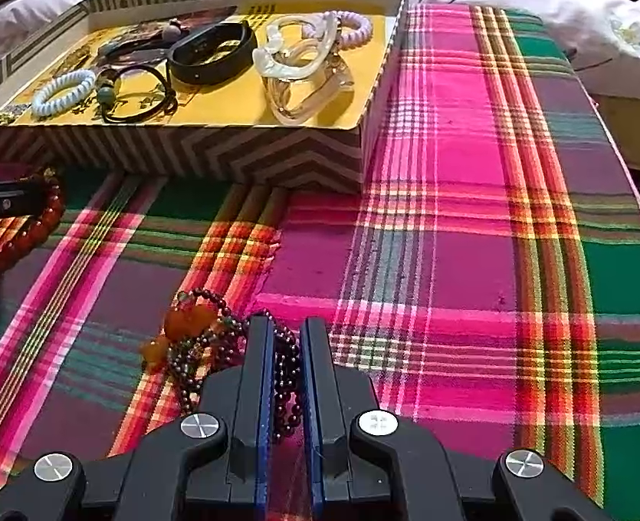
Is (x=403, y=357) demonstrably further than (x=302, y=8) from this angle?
No

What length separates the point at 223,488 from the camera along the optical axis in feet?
0.226

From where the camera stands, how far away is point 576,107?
0.237m

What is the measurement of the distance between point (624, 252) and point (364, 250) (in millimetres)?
113

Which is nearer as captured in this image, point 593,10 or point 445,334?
point 445,334

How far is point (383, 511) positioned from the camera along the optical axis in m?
0.070

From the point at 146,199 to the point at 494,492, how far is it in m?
0.202

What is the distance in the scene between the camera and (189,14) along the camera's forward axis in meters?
0.382

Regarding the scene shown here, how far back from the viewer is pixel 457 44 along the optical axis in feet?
0.968

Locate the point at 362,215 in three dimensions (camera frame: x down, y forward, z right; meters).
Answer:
(-0.019, 0.198, 0.018)

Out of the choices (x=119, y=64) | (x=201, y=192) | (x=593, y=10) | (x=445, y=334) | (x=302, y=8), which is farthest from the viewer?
(x=593, y=10)

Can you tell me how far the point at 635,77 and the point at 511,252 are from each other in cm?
51.1

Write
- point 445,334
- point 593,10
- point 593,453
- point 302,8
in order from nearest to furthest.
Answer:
point 593,453 → point 445,334 → point 302,8 → point 593,10

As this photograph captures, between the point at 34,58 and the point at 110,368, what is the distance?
34.0cm

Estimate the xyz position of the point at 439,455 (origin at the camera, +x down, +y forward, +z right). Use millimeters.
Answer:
(32, 72, 20)

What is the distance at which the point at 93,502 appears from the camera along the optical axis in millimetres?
62

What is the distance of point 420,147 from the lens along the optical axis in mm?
224

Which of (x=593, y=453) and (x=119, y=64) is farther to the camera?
(x=119, y=64)

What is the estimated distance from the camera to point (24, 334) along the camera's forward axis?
17.1 centimetres

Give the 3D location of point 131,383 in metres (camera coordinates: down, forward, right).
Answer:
(0.045, 0.156, -0.066)

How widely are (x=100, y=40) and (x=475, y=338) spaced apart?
1.352 feet

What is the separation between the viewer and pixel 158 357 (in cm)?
16.1

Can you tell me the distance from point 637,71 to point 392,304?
0.557 metres
